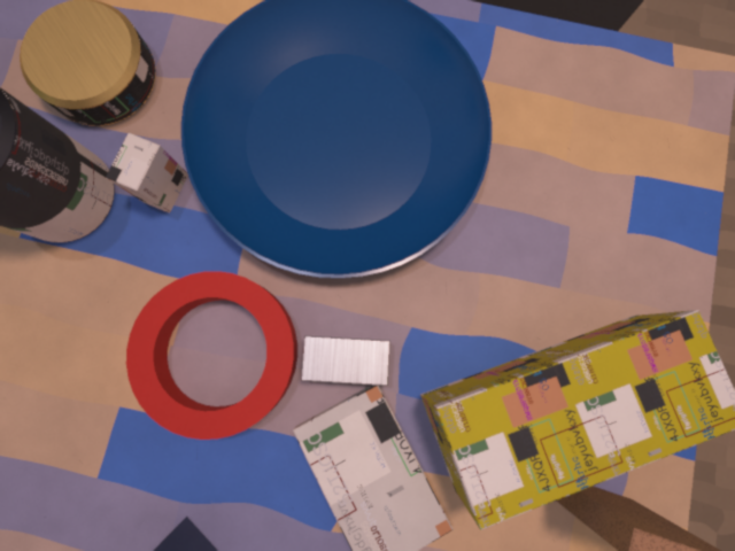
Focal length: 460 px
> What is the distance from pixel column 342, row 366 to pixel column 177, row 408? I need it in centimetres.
11.3
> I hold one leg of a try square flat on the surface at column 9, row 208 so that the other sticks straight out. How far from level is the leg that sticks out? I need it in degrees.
0
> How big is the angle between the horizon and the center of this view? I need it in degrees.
82
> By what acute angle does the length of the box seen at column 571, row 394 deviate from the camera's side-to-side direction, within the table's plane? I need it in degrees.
20
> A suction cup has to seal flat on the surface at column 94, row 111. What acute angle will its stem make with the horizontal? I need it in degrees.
1
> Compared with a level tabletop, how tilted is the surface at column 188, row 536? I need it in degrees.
90
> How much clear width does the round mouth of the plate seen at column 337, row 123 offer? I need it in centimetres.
21.9
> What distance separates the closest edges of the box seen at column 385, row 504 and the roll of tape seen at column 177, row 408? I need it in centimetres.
2.0
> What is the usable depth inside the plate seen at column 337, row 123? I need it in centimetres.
2.5
